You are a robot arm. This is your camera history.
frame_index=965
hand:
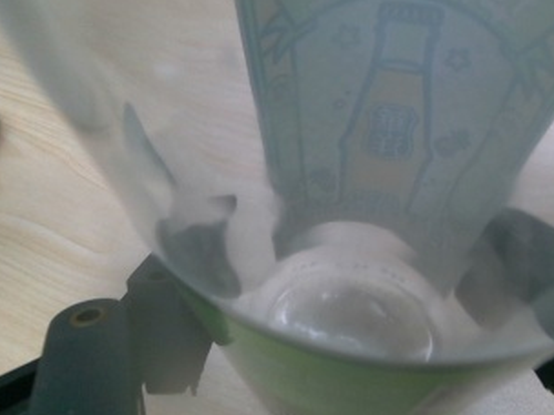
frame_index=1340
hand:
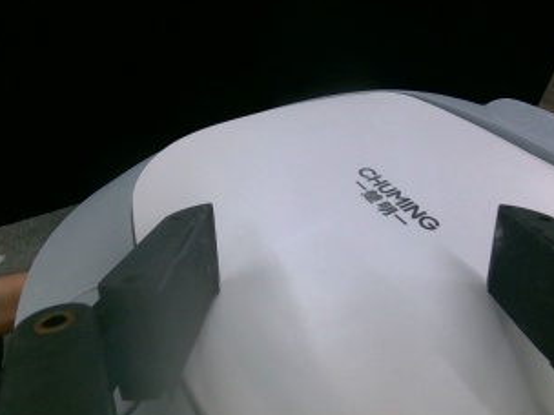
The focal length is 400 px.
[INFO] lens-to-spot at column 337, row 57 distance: 57.3 inches
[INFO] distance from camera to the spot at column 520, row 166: 5.8 inches
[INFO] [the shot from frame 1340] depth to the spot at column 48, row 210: 58.9 inches
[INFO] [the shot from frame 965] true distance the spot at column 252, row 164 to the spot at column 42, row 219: 3.8 inches
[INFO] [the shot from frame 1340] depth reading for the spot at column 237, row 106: 57.4 inches
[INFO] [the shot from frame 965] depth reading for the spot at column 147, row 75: 8.3 inches
